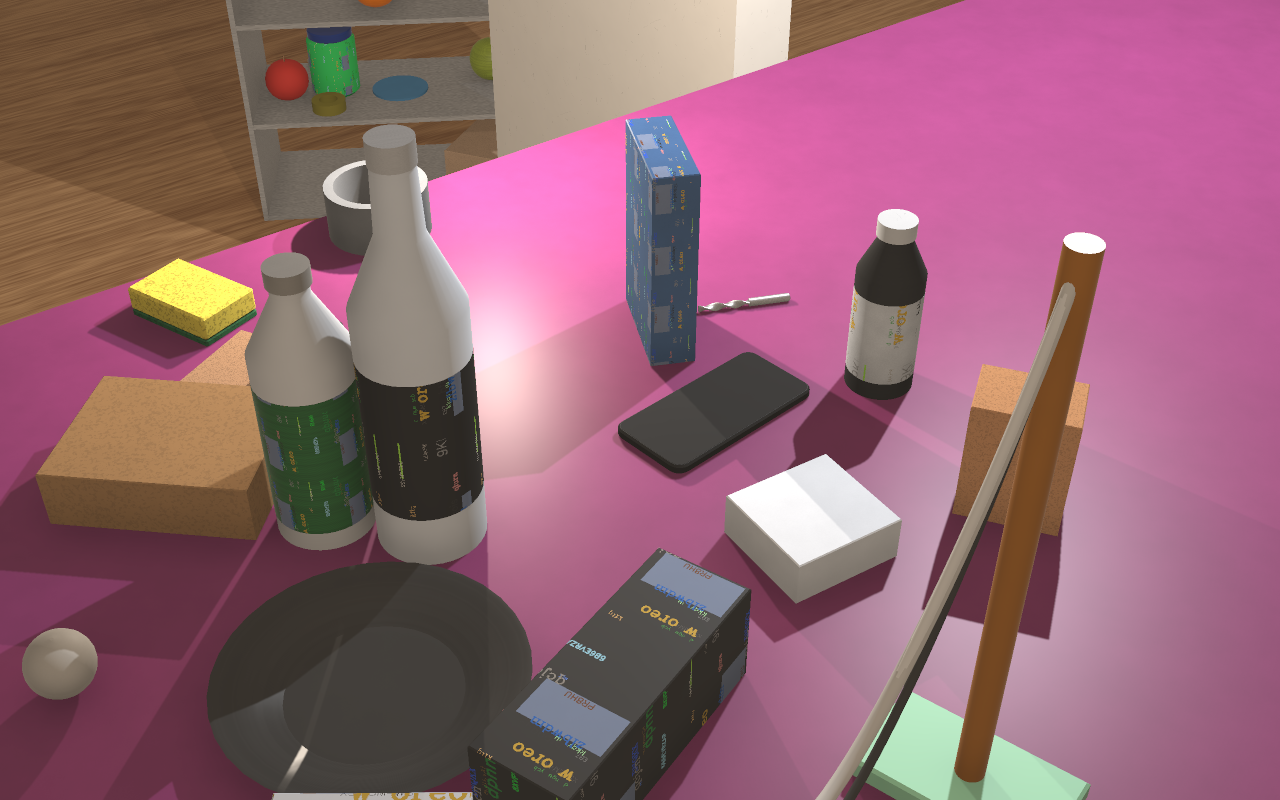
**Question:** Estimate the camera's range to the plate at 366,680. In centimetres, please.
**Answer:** 89.6

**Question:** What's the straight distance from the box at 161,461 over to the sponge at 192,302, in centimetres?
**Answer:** 23.0

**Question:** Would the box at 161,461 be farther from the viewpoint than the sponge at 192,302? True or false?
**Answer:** False.

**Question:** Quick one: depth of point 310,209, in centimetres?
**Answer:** 260.9

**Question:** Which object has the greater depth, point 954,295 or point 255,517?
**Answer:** point 954,295

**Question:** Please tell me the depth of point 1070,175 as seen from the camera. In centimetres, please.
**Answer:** 142.5

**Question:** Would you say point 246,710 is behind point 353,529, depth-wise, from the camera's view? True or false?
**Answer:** False.

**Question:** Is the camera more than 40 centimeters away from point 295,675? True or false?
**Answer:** True.

